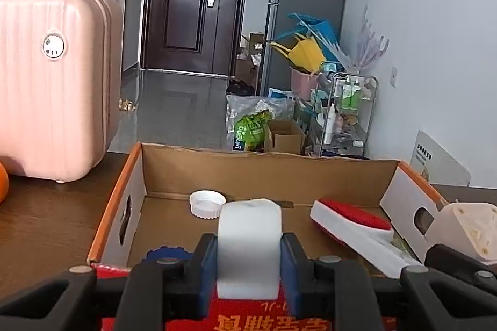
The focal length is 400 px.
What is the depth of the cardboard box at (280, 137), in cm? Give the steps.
True size ≈ 22.6 cm
Edge pixels: (265, 137), (304, 137)
Size in the image = 304 − 265 = 39 px
Distance = focal length × true size / size in the image = 400 × 22.6 / 39 = 231.8 cm
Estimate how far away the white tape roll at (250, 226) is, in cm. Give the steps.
True size ≈ 3.7 cm
Edge pixels: (249, 200), (249, 299)
Size in the image = 299 − 200 = 99 px
Distance = focal length × true size / size in the image = 400 × 3.7 / 99 = 14.9 cm
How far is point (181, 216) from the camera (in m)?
0.44
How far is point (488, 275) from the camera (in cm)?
14.2
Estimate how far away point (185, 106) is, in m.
3.56
